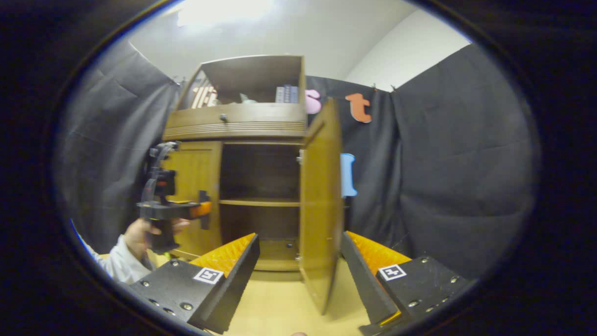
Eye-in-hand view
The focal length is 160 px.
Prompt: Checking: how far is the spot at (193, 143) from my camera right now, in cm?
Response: Somewhere near 42.9 centimeters.

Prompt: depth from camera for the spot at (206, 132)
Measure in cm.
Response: 43.7 centimeters from the camera.

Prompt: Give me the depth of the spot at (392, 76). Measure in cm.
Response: I'd say 103.4 centimeters.

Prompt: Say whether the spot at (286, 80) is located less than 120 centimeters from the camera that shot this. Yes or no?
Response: Yes

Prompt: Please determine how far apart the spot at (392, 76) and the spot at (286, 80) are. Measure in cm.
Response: Straight line: 106.2 centimeters.

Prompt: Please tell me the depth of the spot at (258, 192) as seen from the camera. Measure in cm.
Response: The depth is 77.6 centimeters.

